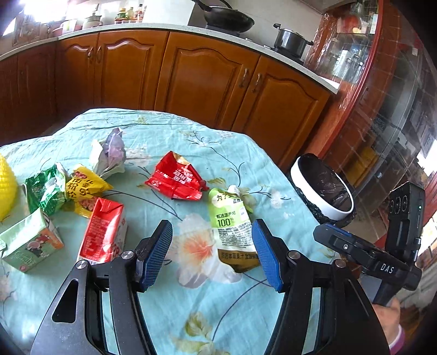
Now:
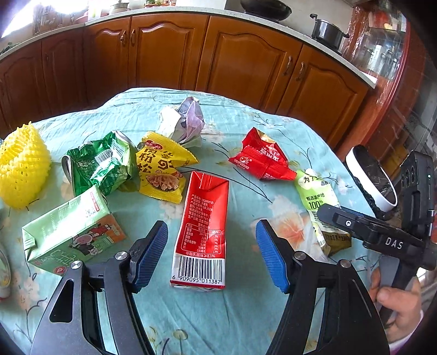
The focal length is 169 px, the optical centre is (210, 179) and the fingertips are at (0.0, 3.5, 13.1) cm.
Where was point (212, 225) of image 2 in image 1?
[106, 239]
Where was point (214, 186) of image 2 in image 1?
[111, 209]
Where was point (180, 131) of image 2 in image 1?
[104, 161]
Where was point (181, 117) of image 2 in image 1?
[105, 148]
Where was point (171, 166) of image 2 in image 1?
[88, 193]
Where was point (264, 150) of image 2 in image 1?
[178, 172]
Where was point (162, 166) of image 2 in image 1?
[82, 193]
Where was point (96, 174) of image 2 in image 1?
[44, 197]
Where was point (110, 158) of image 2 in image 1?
[54, 184]
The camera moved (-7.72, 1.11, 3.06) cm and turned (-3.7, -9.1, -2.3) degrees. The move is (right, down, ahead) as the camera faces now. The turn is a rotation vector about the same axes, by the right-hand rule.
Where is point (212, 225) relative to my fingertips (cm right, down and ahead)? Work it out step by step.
Match in image 1: (106, 239)
Lens distortion: too large to triangulate
Depth ≈ 11.0 cm
Right of the camera = (x − centre x) × depth / focal length = (212 − 210) × 11.0 / 169 = 0.1 cm
Down from the camera = (y − centre y) × depth / focal length = (225 − 179) × 11.0 / 169 = 3.0 cm
From the fingertips = (right, down, depth) − fingertips = (0.1, 3.0, 11.0) − (0.0, 3.5, 13.1) = (0.1, -0.5, -2.1) cm
Between the fingers? yes
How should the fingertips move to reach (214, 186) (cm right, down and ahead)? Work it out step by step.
Match in image 1: (111, 209)
Lens distortion: too large to triangulate
Depth ≈ 12.8 cm
Right of the camera = (x − centre x) × depth / focal length = (214 − 210) × 12.8 / 169 = 0.3 cm
Down from the camera = (y − centre y) × depth / focal length = (186 − 179) × 12.8 / 169 = 0.5 cm
From the fingertips = (right, down, depth) − fingertips = (0.3, 0.5, 12.8) − (0.0, 3.5, 13.1) = (0.3, -3.0, -0.3) cm
Between the fingers? no
